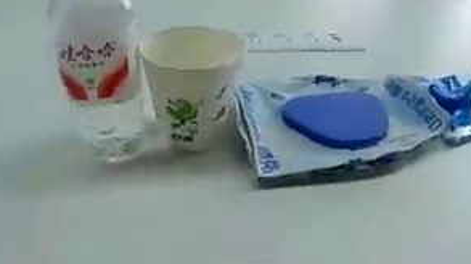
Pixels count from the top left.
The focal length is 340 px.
Query: To start with the leftmost of the two items in the image, which should the arm pick up, the paper cup or the blue packet @ column 457, row 100?
Result: the paper cup
Query: To correct an aim that landed on the paper cup when the blue packet @ column 457, row 100 was the target, which way in the image should it move, right or left?
Result: right
